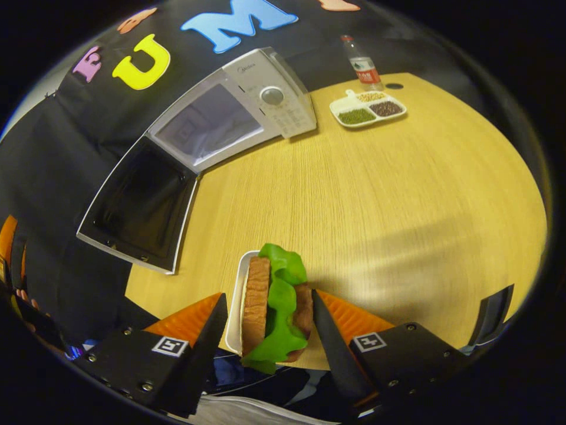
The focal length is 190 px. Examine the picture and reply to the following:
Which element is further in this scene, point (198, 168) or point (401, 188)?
point (198, 168)

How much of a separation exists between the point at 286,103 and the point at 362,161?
0.616 feet

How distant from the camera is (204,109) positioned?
358mm

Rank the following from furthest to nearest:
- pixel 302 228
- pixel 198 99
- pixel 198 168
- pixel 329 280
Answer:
pixel 198 168, pixel 198 99, pixel 302 228, pixel 329 280

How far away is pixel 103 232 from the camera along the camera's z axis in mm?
223

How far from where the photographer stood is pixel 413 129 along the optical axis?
255 mm

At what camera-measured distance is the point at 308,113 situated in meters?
0.34

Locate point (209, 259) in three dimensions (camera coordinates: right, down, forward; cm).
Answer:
(-14.0, 10.2, 33.1)

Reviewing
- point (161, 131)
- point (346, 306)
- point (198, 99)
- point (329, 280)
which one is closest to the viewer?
point (346, 306)

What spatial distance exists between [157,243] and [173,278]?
0.10 m

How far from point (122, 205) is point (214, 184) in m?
0.25

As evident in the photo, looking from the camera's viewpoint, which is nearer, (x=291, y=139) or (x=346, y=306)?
(x=346, y=306)

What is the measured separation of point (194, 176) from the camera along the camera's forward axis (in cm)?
52.5

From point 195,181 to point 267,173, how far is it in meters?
0.27

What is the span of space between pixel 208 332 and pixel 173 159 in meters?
0.54

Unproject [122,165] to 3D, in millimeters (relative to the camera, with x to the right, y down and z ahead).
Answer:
(-358, -125, 300)

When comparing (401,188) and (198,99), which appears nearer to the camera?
(401,188)

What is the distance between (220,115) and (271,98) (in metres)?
0.16

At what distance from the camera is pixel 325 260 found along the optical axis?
0.23 metres

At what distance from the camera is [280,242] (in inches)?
10.83

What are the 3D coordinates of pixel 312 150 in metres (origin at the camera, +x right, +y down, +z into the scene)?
(0.060, -0.138, 0.355)

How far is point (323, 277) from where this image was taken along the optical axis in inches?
8.49

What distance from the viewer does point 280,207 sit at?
1.031 ft
